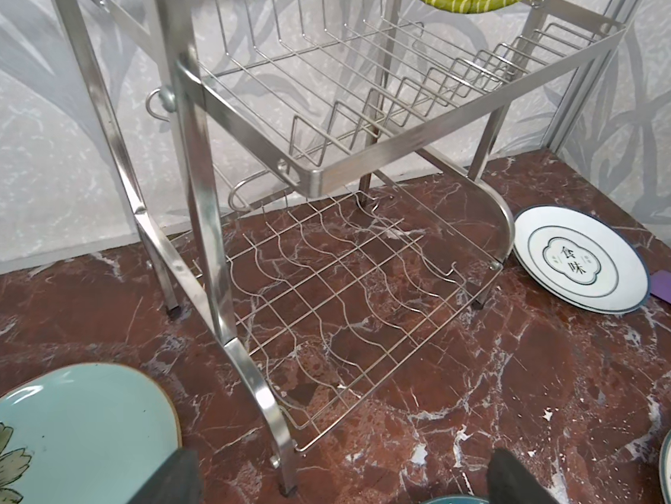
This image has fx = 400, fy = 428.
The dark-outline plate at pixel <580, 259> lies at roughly 59.9 centimetres from the camera.
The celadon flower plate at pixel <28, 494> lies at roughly 34.6 centimetres from the camera.
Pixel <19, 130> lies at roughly 43.9 centimetres from the camera.
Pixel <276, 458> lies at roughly 30.6 centimetres from the camera.
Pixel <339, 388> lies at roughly 43.8 centimetres from the camera.
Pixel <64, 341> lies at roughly 44.6 centimetres from the camera.
